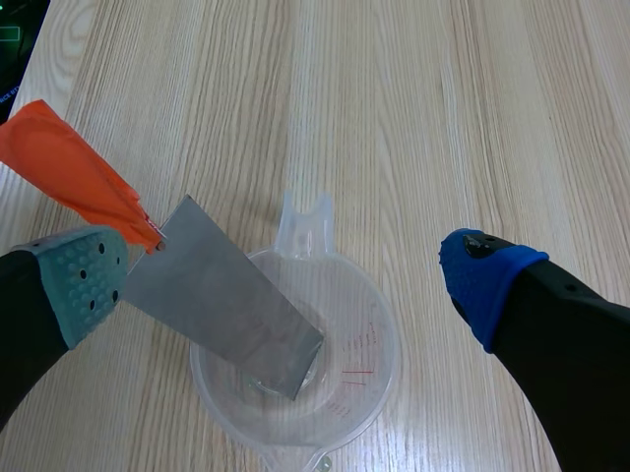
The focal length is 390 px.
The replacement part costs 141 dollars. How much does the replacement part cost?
It costs 141 dollars.
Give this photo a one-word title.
Measuring
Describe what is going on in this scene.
A clear plastic measuring cup with red markings sits on a pale wood-grain surface, and a flat grey metal blade reaches down into it. The blade has orange material at its upper end, next to a gripper finger with a teal tip. Another dark finger with a blue covering comes in from the right.
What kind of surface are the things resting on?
They are on a light, wood-grain surface.
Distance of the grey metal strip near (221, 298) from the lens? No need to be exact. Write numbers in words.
One hundred seventy-three millimetres
